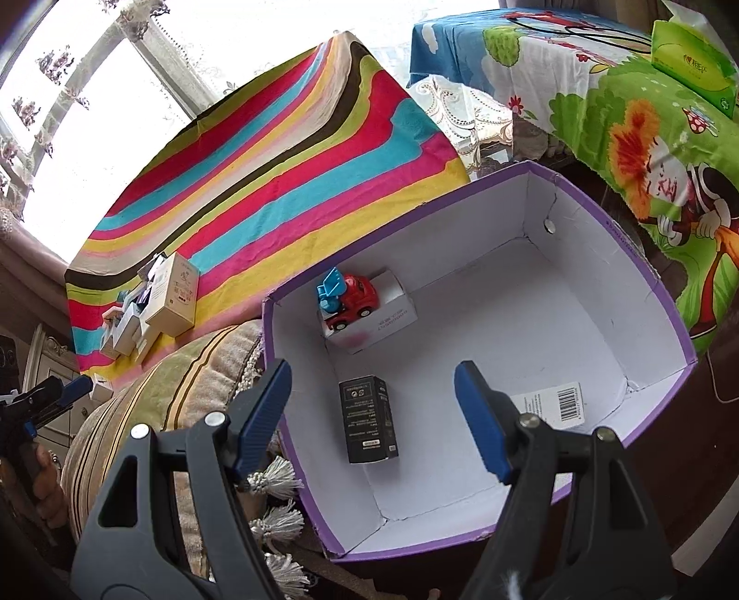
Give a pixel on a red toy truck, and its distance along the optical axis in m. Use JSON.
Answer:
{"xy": [348, 300], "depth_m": 0.244}

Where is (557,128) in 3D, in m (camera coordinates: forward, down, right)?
(0.277, -0.212, 0.245)

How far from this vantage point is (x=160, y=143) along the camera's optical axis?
57.1 centimetres

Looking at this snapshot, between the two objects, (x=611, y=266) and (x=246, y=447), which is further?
(x=611, y=266)

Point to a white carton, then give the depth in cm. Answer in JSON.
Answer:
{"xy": [384, 319], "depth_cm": 27.6}

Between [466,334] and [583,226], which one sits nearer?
[583,226]

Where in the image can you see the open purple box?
(665,296)

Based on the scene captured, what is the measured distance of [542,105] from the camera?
27.4cm

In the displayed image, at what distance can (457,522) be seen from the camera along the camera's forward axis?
0.499 feet

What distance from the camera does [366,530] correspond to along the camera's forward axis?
0.176 m

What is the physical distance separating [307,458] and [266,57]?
0.801 metres

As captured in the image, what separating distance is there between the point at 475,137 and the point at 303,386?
87.6cm

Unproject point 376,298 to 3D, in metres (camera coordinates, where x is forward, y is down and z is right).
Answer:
(0.258, 0.010, 0.003)

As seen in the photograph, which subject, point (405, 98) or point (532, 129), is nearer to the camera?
point (405, 98)

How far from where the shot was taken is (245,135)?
56.0cm

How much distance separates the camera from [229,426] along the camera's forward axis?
68 mm

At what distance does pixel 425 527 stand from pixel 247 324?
0.254 meters

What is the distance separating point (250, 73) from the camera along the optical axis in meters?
0.519

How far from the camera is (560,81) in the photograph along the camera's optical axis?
0.214 metres

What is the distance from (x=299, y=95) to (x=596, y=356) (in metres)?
0.678
